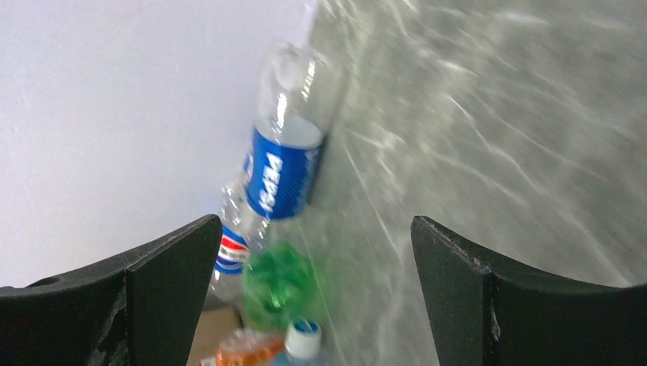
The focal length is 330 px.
### Judging by the photo, are the gripper fingertips left of the blue-labelled bottle at (286, 164) or right of it?
(A) left (B) right
B

### Does the gripper lie to the left of the blurred green bottle at (278, 282)?
(A) No (B) Yes
A

### With the blurred green bottle at (278, 282) as the fixed target, is the blue-labelled bottle at (286, 164) moved down or up in the image?
(A) up (B) down
B

